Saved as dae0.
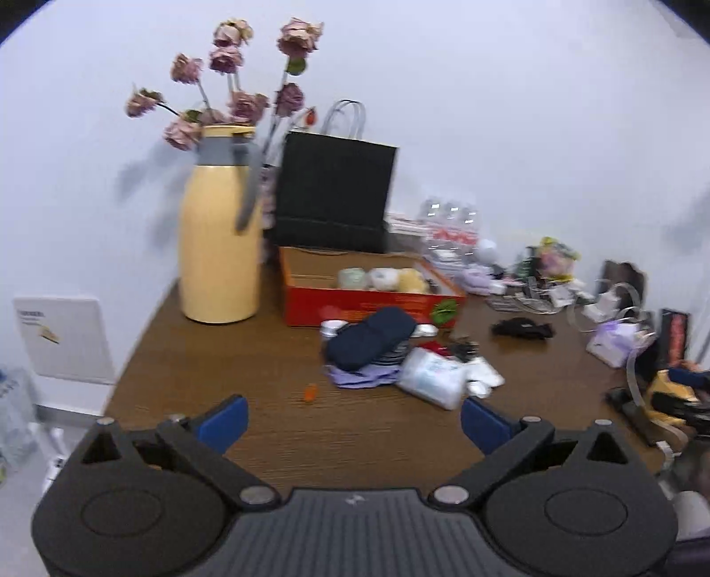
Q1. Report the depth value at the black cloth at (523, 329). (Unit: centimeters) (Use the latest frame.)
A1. 61.8

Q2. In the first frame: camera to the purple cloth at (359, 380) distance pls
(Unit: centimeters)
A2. 41.6

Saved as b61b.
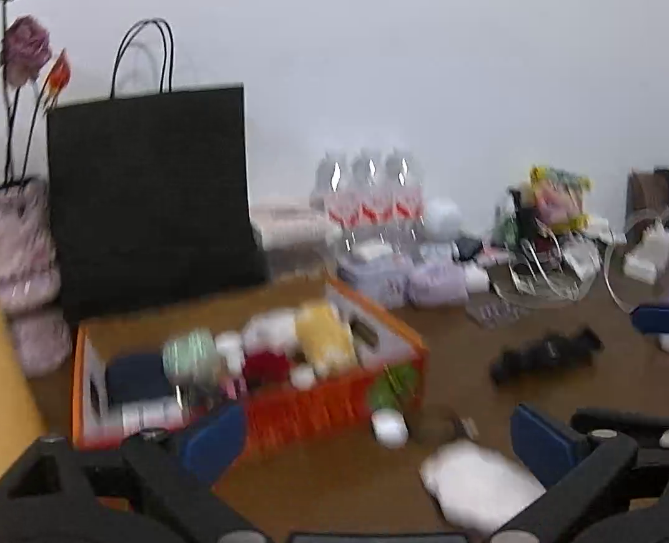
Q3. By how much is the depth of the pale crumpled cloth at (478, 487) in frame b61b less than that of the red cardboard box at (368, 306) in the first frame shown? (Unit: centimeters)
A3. 22.3

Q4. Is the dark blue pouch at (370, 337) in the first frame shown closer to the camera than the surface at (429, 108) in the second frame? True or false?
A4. True.

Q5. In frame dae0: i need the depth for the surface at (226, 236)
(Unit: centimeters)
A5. 43.4

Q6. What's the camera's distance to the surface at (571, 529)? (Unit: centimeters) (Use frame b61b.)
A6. 5.8

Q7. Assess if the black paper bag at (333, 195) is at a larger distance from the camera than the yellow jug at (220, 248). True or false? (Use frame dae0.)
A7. True.

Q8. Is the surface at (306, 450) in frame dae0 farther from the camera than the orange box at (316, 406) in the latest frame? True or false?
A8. False.

